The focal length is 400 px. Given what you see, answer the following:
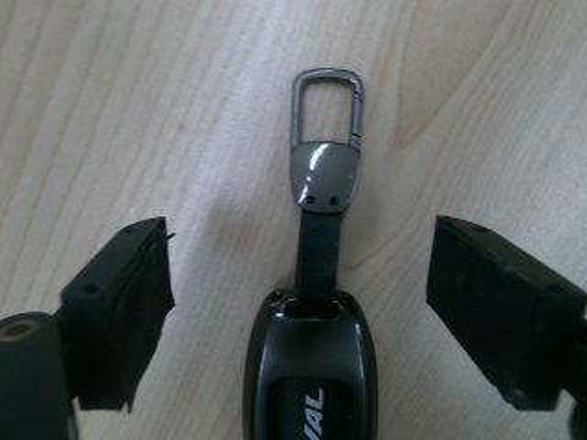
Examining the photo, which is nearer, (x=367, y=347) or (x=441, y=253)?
(x=441, y=253)

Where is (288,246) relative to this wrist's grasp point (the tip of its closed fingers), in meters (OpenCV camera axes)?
(-0.001, 0.001, 0.017)

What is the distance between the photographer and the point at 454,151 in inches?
4.96

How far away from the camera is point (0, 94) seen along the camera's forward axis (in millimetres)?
124

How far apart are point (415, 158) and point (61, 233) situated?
119mm

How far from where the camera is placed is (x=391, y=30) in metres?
0.122

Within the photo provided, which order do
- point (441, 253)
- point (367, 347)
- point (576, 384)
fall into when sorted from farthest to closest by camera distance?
point (367, 347) → point (441, 253) → point (576, 384)

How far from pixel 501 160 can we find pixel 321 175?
5.5 centimetres

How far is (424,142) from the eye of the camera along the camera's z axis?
4.95 inches

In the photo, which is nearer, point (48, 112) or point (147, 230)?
point (147, 230)

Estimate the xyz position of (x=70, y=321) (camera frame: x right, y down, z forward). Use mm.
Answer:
(-37, 17, 62)

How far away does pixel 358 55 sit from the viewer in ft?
0.402

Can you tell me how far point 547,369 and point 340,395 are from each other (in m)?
0.059

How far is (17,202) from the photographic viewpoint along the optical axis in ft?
0.422

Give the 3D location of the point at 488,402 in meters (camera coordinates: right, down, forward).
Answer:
(0.064, 0.060, 0.136)

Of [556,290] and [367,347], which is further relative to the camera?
[367,347]

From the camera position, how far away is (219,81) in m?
0.124

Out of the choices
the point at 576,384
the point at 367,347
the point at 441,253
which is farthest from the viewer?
the point at 367,347

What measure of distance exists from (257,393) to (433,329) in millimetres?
60

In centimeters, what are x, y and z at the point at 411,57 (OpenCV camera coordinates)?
(3.5, -4.9, 12.3)

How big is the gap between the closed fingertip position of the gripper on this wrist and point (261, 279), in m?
0.024

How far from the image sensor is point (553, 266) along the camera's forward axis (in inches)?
5.13

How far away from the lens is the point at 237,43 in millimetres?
122

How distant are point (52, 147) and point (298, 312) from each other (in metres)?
0.097

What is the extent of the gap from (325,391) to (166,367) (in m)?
0.058

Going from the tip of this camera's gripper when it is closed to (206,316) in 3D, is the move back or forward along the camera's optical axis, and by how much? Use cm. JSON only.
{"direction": "forward", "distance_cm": 2.0}

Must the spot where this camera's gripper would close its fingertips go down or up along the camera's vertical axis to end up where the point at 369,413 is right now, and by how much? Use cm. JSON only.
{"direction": "down", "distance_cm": 4.9}
